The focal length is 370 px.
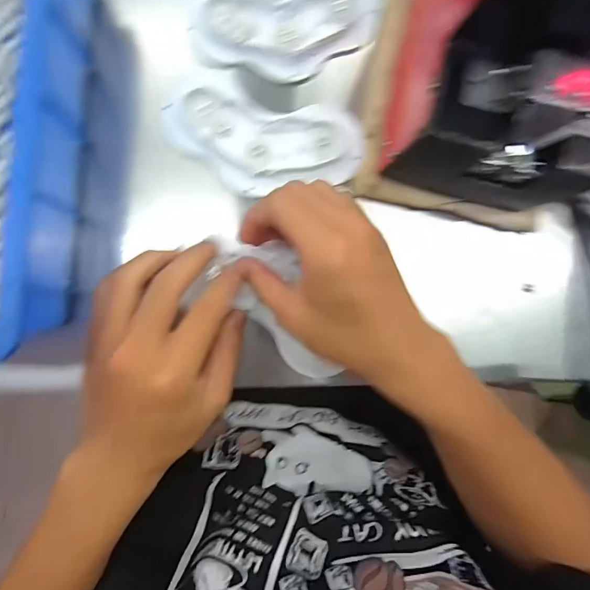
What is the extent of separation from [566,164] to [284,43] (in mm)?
211

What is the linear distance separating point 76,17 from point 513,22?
277 mm

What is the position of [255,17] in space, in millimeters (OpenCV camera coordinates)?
(-31, -215, 277)

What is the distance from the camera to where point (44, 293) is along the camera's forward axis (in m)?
0.219

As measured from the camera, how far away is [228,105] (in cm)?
26.6

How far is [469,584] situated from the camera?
242mm

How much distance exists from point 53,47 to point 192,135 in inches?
3.69

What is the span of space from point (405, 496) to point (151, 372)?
0.241 meters

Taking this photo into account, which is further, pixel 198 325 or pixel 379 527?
pixel 379 527

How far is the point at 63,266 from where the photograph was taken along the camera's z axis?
24.1 centimetres

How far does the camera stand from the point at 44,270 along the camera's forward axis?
0.213m

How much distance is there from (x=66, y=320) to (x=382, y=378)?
21.7 cm

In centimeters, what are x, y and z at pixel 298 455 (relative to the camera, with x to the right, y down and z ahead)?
(0.2, 13.2, 31.2)

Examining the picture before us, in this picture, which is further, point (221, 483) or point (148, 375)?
point (221, 483)

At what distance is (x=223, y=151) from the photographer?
268mm

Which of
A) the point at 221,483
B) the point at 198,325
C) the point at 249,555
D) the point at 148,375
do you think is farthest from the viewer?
the point at 221,483

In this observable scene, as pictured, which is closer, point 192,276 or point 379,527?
point 192,276

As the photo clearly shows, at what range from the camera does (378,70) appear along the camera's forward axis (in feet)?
0.972

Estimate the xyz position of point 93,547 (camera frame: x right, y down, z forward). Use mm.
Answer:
(-130, 162, 239)

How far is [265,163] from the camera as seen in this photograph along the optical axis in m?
0.271

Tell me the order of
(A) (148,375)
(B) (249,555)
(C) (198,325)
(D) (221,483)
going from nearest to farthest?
(A) (148,375) → (C) (198,325) → (B) (249,555) → (D) (221,483)

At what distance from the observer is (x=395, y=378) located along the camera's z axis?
233 mm

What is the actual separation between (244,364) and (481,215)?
22.7cm
